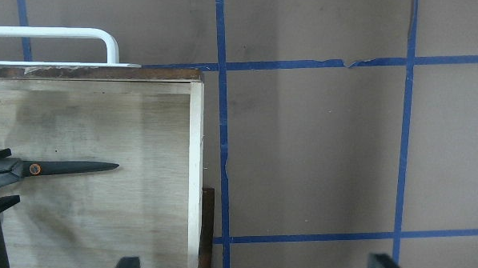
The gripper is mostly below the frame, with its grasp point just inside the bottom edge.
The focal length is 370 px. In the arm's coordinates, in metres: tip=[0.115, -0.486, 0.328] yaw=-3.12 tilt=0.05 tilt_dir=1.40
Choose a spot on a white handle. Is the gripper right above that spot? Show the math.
White handle: at (46, 32)
Going straight down, the gripper lands at: (235, 135)
Offset right in the image ≈ -0.161 m
Offset up in the image ≈ 0.119 m
Image right, in the arm's axes = (cos(yaw), sin(yaw)) = (cos(-3.12), sin(-3.12)) = (-1.000, -0.022)
Image up, in the arm's axes = (-sin(yaw), cos(yaw)) = (0.022, -1.000)
Move = offset right × image right + offset up × image up = -0.161 × (-1.000, -0.022) + 0.119 × (0.022, -1.000) = (0.164, -0.115) m
New position = tip + move = (0.115, -0.486) + (0.164, -0.115) = (0.279, -0.601) m
Length of the move = √(0.164² + (-0.115)²) = 0.200 m
Lined up (within 0.02 m)? 0.200 ≥ 0.02, so no
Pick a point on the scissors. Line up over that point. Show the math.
Scissors: at (7, 170)
Going straight down, the gripper lands at: (235, 135)
Offset right in the image ≈ -0.217 m
Offset up in the image ≈ -0.005 m
Image right, in the arm's axes = (cos(yaw), sin(yaw)) = (cos(-3.12), sin(-3.12)) = (-1.000, -0.022)
Image up, in the arm's axes = (-sin(yaw), cos(yaw)) = (0.022, -1.000)
Move = offset right × image right + offset up × image up = -0.217 × (-1.000, -0.022) + (-0.005) × (0.022, -1.000) = (0.217, 0.010) m
New position = tip + move = (0.115, -0.486) + (0.217, 0.010) = (0.332, -0.476) m
Length of the move = √(0.217² + 0.010²) = 0.217 m
Lined up before moving (within 0.02 m)? 0.217 ≥ 0.02, so no
